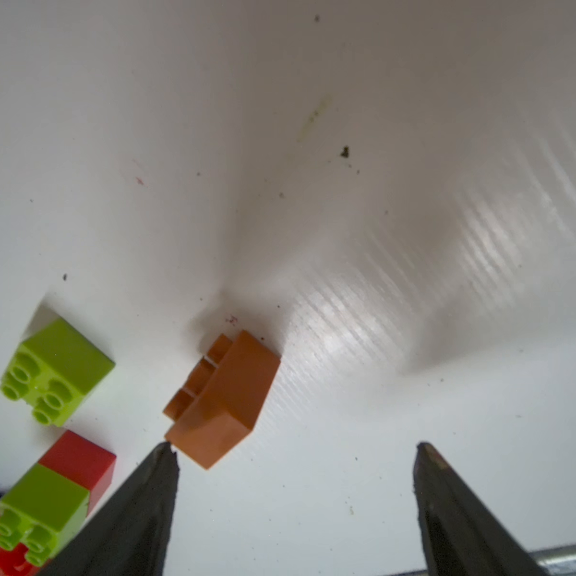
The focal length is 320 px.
How wide is the small orange square brick, so I know how far to open the claw, in m? Just the number.
Answer: 0.028
In this picture, how far from the camera is the small orange square brick, in m? Just the number.
Answer: 0.102
